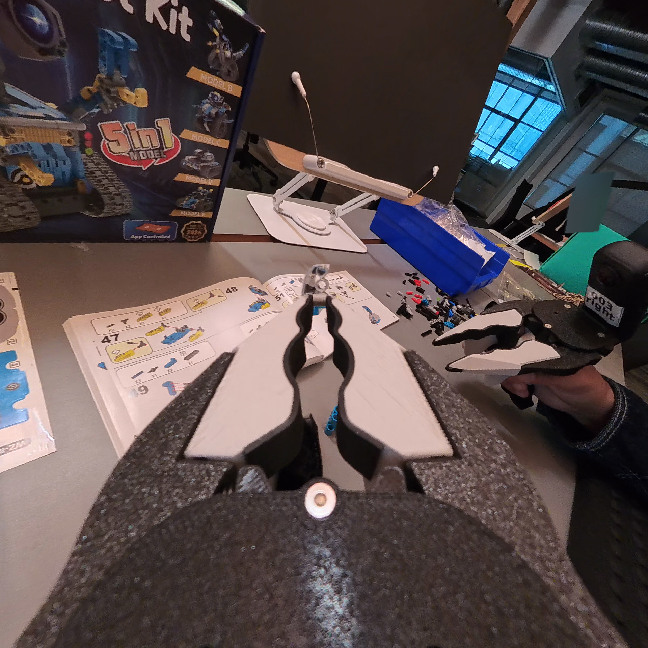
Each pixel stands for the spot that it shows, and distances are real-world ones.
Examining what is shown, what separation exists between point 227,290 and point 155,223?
0.379 ft

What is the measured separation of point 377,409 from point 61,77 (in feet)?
0.964

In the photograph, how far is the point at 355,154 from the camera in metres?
0.395

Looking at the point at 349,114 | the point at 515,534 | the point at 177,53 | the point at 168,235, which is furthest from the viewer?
the point at 349,114

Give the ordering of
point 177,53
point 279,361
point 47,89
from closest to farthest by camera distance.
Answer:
point 279,361, point 47,89, point 177,53

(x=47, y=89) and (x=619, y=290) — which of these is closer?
(x=47, y=89)

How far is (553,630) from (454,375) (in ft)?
1.252

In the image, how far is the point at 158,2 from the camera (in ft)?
0.602

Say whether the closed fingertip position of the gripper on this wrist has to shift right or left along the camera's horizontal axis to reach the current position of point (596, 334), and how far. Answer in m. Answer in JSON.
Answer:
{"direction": "right", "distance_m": 0.271}

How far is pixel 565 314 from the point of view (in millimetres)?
291

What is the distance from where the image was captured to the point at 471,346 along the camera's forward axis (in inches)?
12.66

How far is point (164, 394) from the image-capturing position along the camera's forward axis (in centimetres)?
20.4

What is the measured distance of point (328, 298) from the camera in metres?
0.129

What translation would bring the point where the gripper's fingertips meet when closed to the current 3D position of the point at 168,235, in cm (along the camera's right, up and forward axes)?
(-18.6, 9.1, 17.2)

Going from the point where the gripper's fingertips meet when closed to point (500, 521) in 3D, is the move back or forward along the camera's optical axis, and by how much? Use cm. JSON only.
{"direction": "back", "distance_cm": 10.1}

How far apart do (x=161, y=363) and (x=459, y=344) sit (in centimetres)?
42.8

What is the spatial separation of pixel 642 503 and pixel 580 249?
3.984ft

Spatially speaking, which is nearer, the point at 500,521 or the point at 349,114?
the point at 500,521

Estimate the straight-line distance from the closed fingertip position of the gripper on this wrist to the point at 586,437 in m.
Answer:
0.408

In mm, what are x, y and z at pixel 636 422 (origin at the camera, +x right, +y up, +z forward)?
(357, -112, 310)

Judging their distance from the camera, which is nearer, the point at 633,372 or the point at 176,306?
the point at 176,306

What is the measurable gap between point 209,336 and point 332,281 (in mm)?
225

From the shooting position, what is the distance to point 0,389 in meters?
0.170

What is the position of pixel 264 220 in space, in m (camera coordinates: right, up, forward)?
(-0.104, 0.181, 0.474)

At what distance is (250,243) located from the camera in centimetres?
41.0

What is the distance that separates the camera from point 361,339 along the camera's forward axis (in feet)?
0.332

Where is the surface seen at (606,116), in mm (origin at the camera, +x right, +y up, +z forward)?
(4997, 3667, 4806)
